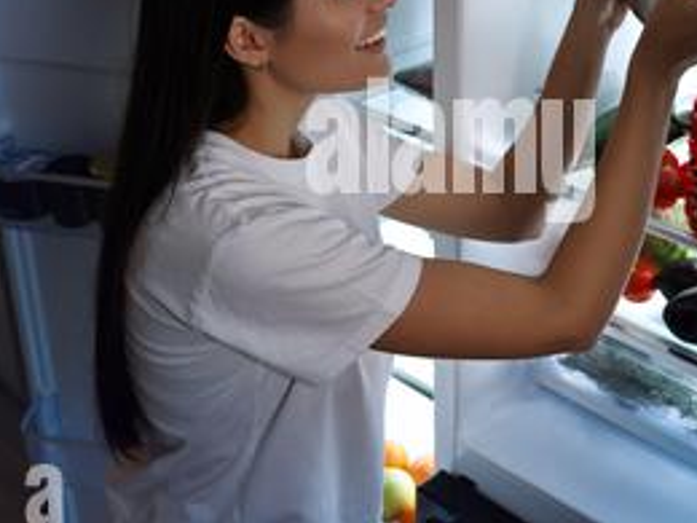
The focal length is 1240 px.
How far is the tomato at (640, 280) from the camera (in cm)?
173.6
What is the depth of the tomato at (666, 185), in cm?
154.4
